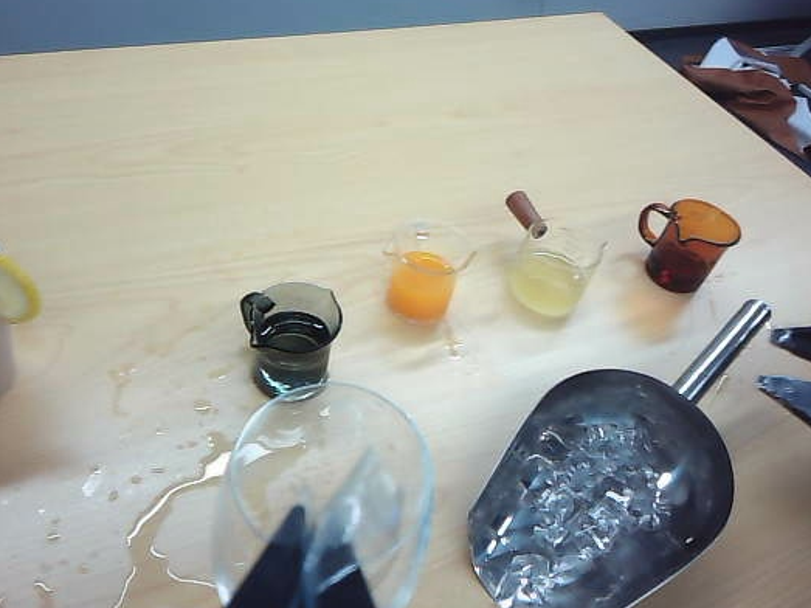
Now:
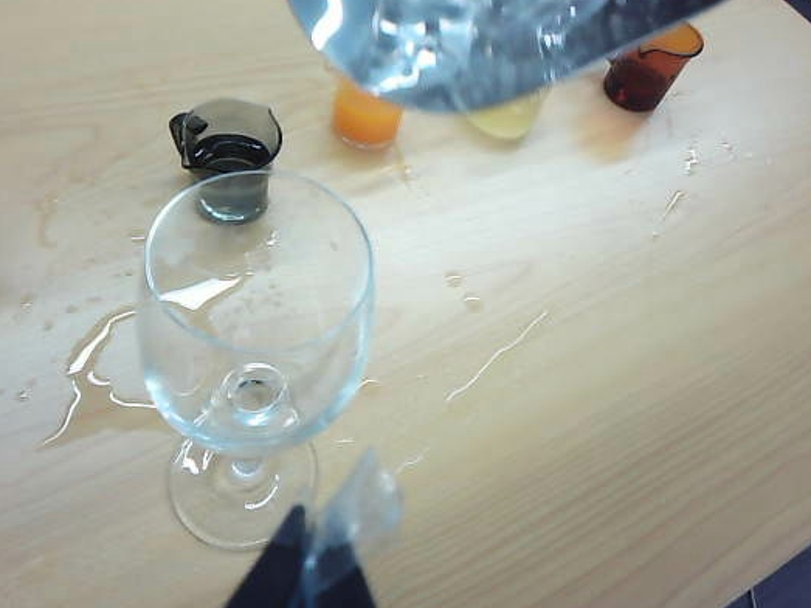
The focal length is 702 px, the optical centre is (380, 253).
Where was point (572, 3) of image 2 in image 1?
moved
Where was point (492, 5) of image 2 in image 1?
moved
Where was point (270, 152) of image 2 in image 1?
[331, 333]
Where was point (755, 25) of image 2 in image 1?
[792, 209]
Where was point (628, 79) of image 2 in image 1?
[670, 263]
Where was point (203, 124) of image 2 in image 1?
[271, 304]
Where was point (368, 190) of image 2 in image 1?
[418, 364]
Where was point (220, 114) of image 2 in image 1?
[287, 294]
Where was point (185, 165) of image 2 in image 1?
[253, 344]
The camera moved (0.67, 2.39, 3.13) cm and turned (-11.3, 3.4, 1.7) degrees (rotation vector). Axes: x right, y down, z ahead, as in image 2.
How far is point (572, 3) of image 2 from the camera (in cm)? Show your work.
Same point in image 1: it moved, so can't triangulate
Estimated depth ≈ 18.9 cm
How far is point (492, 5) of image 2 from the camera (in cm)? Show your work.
Same point in image 1: it moved, so can't triangulate
Estimated depth ≈ 17.9 cm
